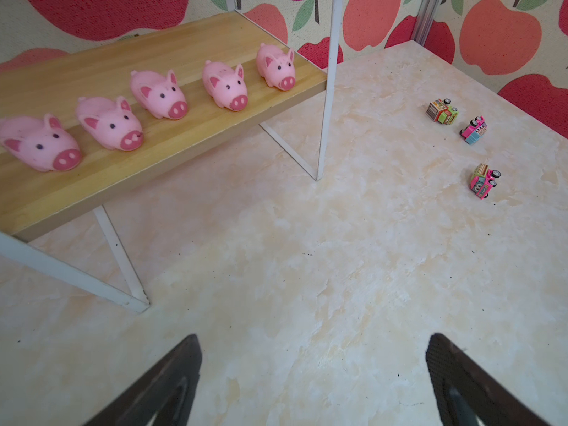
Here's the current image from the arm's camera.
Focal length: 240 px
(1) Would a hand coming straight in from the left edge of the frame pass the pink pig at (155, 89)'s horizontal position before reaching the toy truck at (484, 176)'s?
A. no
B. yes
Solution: B
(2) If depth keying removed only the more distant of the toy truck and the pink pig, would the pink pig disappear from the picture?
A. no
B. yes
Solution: A
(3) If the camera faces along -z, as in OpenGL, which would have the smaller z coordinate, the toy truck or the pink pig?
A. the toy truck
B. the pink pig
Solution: A
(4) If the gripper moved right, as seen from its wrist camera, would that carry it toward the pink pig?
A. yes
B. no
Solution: B
